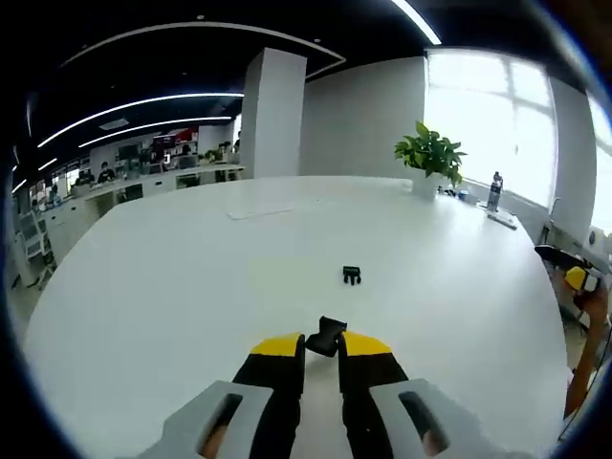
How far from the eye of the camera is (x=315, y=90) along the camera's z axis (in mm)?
3088

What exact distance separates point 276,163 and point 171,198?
2.366 m

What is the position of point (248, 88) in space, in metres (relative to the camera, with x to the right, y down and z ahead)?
(-1.031, -2.348, 2.330)

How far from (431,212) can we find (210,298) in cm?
60.1

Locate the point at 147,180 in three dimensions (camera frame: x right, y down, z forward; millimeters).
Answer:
(-1772, -647, 1523)

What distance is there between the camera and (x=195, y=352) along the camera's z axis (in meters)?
0.112

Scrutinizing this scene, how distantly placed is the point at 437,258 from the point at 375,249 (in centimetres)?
10.2

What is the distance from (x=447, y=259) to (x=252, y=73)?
11.170 feet

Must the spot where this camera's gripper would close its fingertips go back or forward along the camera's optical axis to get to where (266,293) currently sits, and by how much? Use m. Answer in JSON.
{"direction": "forward", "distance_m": 0.061}

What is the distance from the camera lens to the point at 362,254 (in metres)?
0.270

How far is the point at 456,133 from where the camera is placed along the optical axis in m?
1.655

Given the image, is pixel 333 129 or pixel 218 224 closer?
pixel 218 224

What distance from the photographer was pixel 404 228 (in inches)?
15.15

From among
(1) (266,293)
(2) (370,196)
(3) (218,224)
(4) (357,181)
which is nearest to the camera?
(1) (266,293)

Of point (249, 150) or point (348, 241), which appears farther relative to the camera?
point (249, 150)

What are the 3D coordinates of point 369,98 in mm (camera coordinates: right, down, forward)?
(780, -2060, 2305)

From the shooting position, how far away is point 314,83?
305.7 cm

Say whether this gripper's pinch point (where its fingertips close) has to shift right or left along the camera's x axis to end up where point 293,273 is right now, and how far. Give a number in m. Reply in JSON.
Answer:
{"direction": "left", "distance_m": 0.022}

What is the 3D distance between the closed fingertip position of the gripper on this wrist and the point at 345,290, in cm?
8.0

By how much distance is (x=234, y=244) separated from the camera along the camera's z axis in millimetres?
273

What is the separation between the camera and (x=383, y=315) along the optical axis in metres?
0.165

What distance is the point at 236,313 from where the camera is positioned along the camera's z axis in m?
0.156

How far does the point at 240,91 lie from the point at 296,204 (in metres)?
4.644

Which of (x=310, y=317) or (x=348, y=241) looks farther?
(x=348, y=241)

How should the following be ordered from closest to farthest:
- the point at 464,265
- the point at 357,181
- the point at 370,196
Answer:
the point at 464,265 → the point at 370,196 → the point at 357,181

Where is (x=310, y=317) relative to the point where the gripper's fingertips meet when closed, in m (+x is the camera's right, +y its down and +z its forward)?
(-0.002, 0.013, 0.036)

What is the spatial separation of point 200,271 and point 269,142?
2.752 m
